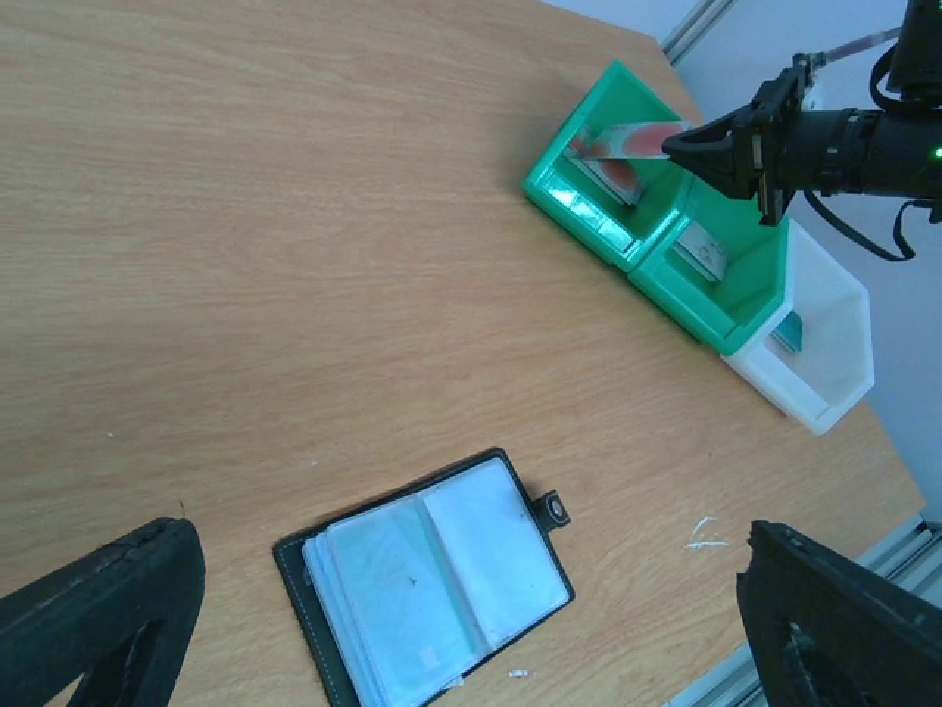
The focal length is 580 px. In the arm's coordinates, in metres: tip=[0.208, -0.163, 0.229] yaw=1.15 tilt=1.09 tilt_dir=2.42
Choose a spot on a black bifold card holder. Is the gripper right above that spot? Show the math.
Black bifold card holder: pixel (409, 588)
Where the gripper would land: (229, 644)
Error right in the picture ≈ 0.083 m
Error up in the picture ≈ 0.030 m
Picture right, in the arm's axes = (cos(yaw), sin(yaw)) = (cos(1.15), sin(1.15)) = (0.408, 0.913)
Picture up, in the arm's axes = (-sin(yaw), cos(yaw)) = (-0.913, 0.408)
Move = error right × picture right + error up × picture up = 0.083 × (0.408, 0.913) + 0.030 × (-0.913, 0.408) = (0.006, 0.088) m
Target = tip + move = (0.208, -0.163) + (0.006, 0.088) = (0.214, -0.075) m
Length of the move = √(0.006² + 0.088²) = 0.088 m
Lined up (within 0.02 m)? 0.088 ≥ 0.02, so no
